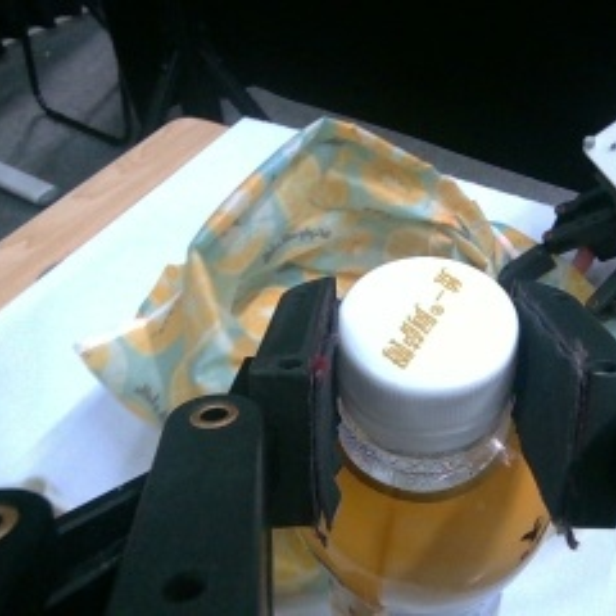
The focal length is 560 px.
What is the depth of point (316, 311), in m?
0.093
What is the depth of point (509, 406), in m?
0.099
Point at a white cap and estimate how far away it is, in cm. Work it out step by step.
Location: (427, 314)
Opposite edges: (427, 257), (427, 453)
Apparent size = 453 - 257 = 196 px
True size: about 3.6 cm
Distance = focal length * true size / apparent size = 560 * 3.6 / 196 = 10.3 cm
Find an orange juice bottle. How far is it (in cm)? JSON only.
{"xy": [429, 537], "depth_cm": 10.0}
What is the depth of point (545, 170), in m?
1.406
